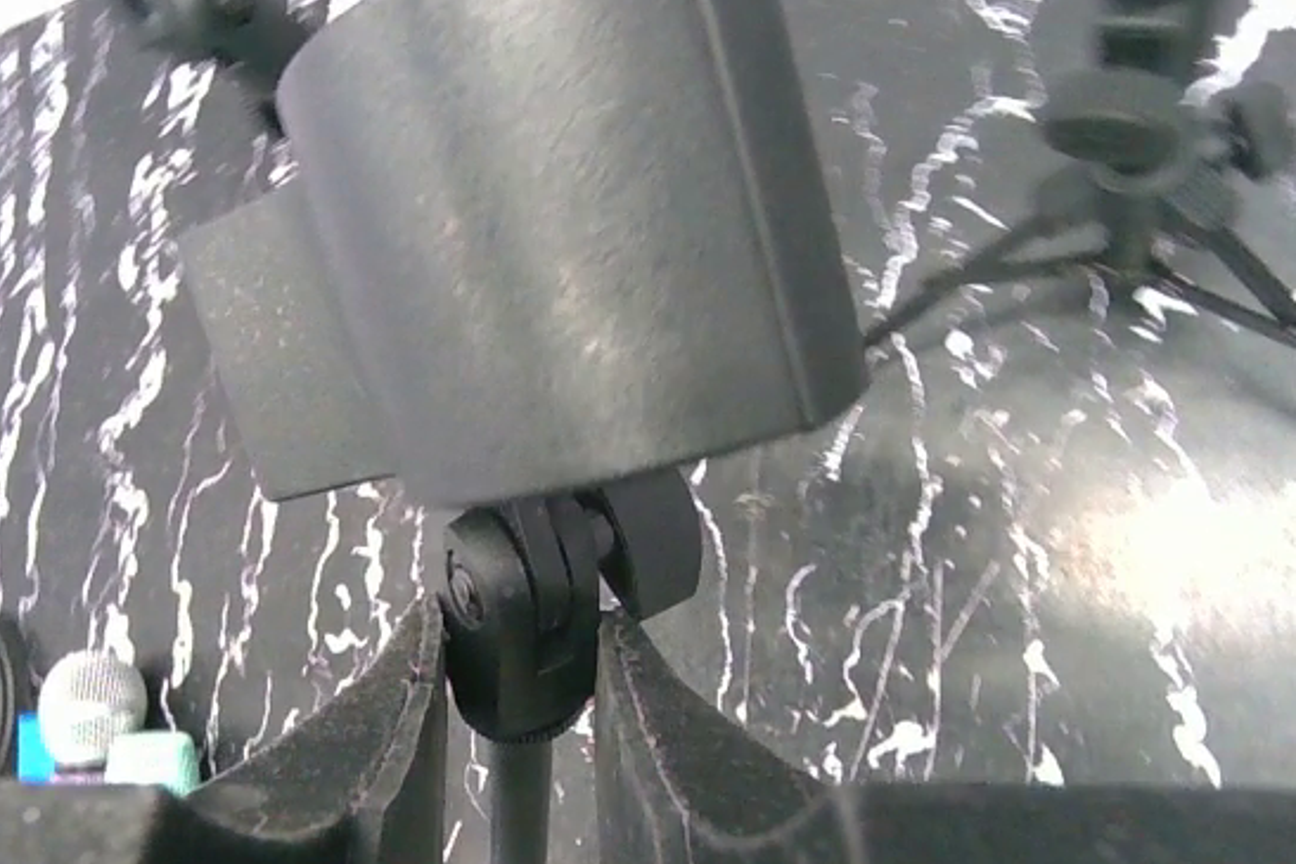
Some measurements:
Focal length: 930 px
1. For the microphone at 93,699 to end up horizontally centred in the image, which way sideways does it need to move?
right
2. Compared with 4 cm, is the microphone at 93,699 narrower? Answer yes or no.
No.
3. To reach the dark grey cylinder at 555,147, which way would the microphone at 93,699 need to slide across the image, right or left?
right
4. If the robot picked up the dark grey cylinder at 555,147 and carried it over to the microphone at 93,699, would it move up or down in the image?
down
